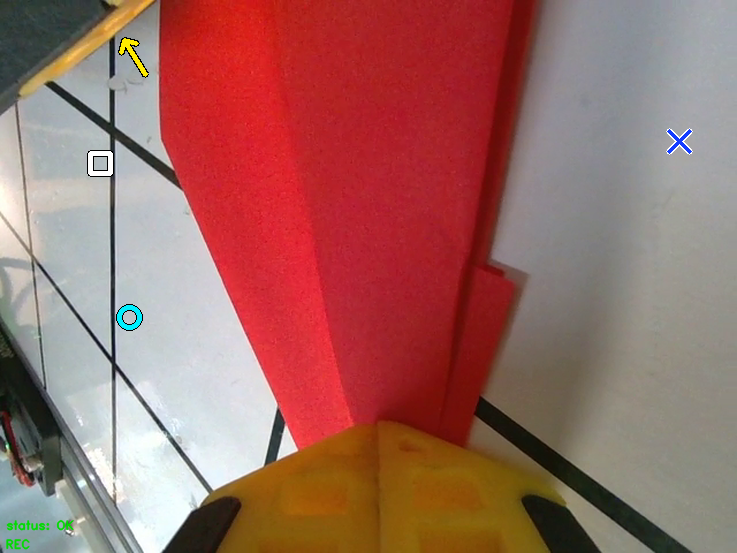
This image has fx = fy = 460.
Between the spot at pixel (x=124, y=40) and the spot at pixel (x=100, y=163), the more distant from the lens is the spot at pixel (x=100, y=163).
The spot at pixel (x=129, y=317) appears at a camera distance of 17.1 centimeters.
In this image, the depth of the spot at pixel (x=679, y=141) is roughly 5.2 centimeters.
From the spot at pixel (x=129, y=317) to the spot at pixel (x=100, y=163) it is 5.7 centimeters.
